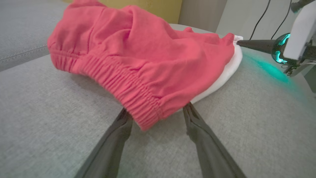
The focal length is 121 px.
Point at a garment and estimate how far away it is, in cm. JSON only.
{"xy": [137, 61], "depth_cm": 9.4}
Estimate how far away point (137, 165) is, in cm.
8.5
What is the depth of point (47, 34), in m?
0.32
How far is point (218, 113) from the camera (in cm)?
13.3
